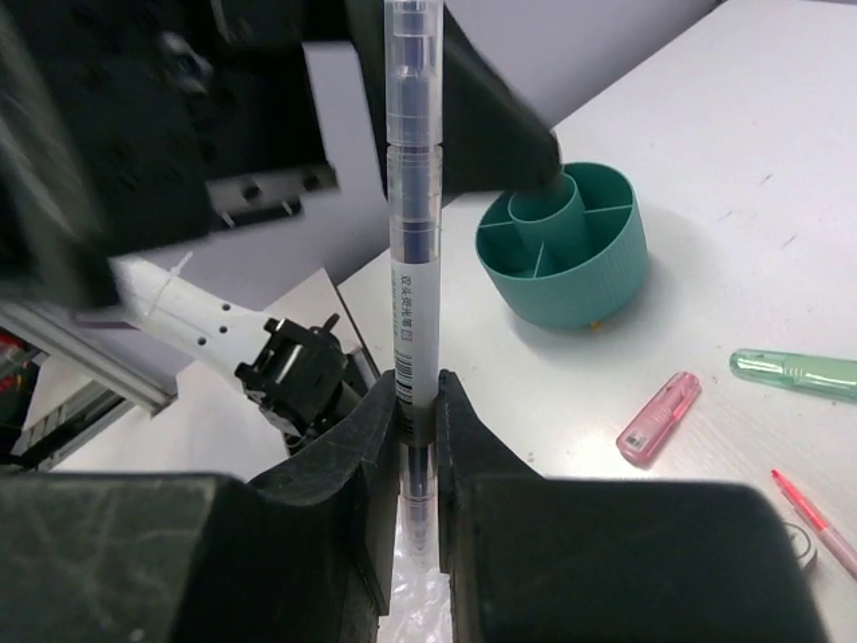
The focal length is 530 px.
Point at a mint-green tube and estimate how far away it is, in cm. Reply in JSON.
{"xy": [797, 371], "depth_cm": 37.8}
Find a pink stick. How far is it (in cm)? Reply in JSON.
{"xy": [659, 418], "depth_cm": 40.5}
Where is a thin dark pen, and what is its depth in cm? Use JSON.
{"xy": [413, 255], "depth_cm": 10.3}
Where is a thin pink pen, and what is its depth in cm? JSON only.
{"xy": [817, 523], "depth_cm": 32.5}
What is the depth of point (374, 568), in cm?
6.6
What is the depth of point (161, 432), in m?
0.710
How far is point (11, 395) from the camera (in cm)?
108.9
